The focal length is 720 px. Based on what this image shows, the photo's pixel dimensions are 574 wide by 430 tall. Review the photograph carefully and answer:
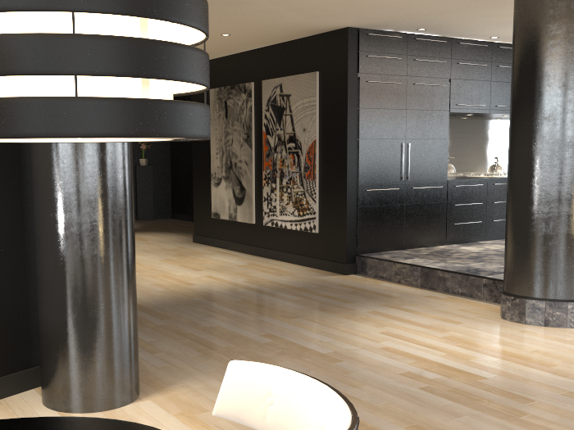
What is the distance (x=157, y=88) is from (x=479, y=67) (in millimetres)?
8439

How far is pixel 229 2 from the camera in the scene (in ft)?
21.6

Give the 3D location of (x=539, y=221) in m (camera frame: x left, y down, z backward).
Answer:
(-1.97, 0.06, -5.78)

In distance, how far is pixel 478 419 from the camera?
12.4 ft

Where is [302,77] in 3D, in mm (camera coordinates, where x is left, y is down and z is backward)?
(-174, -1626, -8683)

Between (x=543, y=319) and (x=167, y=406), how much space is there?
3284mm

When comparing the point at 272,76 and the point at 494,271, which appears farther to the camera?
the point at 272,76

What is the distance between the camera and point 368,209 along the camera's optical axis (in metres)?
8.33

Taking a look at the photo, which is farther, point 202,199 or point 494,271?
point 202,199

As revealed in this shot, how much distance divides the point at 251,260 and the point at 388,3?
3829mm

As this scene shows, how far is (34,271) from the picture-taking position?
4212 mm

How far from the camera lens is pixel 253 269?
8.68 m

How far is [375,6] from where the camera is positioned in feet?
22.9

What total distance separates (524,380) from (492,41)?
233 inches

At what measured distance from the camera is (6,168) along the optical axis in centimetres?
404

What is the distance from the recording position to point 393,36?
27.3 ft

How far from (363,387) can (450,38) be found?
5776mm

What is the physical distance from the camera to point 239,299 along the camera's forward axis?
6.87 metres

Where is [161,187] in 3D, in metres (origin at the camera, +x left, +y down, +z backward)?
(2.68, -0.59, -15.34)

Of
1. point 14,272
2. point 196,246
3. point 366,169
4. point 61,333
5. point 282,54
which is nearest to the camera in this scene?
point 61,333

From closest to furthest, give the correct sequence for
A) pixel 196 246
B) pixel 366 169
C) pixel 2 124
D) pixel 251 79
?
pixel 2 124
pixel 366 169
pixel 251 79
pixel 196 246

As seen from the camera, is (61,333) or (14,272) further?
(14,272)

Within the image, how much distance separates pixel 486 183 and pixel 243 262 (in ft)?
10.7
